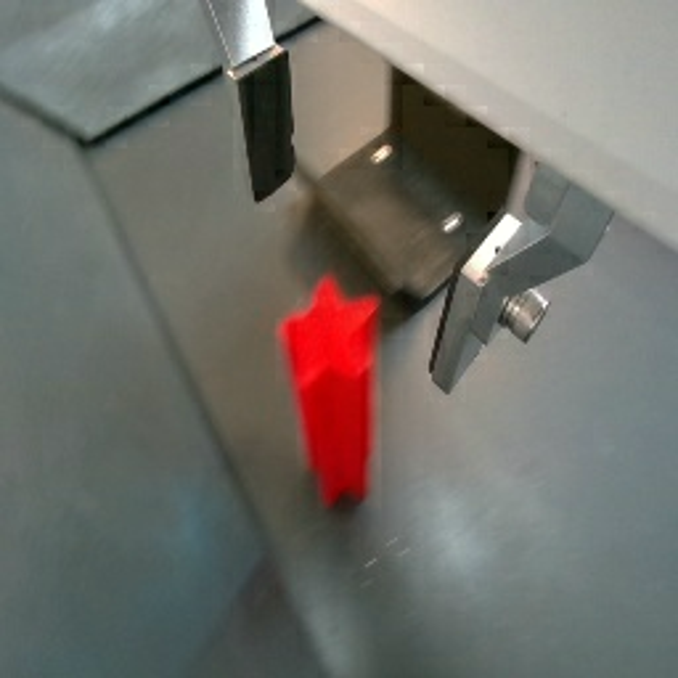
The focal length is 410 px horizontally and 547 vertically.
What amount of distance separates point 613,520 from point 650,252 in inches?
6.06

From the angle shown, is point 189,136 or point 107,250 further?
point 189,136

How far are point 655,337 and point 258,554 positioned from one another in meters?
0.254

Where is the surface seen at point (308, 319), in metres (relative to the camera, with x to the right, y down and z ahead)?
(-0.008, -0.005, 0.154)

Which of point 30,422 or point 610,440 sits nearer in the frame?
point 30,422

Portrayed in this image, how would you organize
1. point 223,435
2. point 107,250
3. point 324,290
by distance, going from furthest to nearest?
point 107,250
point 223,435
point 324,290

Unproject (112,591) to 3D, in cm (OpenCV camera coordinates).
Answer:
(-8.2, 7.2, 15.4)

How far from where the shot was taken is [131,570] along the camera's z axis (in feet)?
0.534

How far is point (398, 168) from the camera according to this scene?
12.84 inches

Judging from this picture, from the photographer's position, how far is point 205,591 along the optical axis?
174 mm

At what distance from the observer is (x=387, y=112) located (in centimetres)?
36.9

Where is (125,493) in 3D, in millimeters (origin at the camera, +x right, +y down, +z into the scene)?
(-91, 52, 182)

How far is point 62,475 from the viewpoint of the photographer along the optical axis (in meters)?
0.172

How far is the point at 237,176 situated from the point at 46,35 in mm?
200

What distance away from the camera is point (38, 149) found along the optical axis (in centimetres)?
33.2

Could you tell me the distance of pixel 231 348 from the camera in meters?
0.273

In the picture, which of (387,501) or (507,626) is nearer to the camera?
(507,626)

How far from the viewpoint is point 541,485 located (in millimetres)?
220

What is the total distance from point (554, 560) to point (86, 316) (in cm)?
27.4

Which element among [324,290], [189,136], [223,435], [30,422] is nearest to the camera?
[324,290]

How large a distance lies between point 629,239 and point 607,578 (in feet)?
0.596

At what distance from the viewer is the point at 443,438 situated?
23.6cm

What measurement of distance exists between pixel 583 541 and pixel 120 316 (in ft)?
0.913
